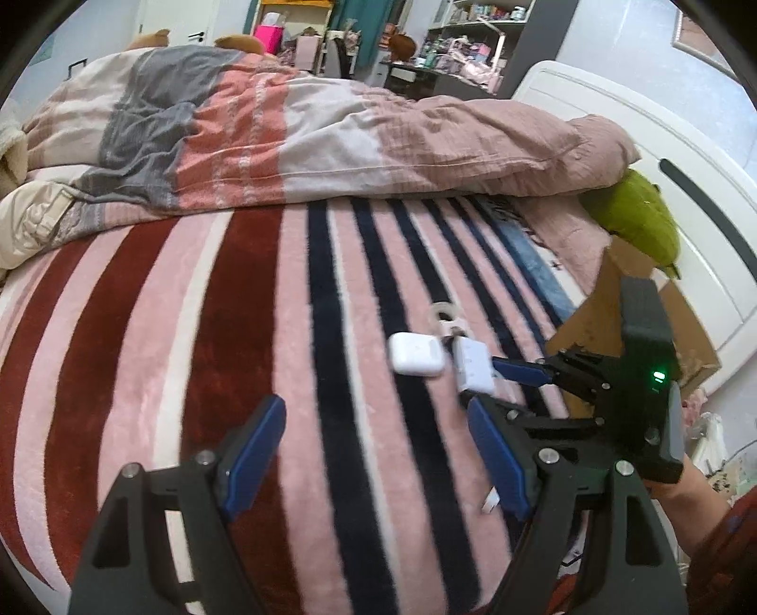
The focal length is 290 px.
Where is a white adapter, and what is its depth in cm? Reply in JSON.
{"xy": [414, 353], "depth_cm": 25.9}
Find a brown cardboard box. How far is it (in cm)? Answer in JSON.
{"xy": [592, 327], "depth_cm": 25.6}
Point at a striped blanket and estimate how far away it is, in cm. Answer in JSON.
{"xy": [143, 340], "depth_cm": 19.6}
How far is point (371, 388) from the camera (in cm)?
24.0
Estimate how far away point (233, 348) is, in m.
0.224
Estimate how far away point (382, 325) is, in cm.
28.7
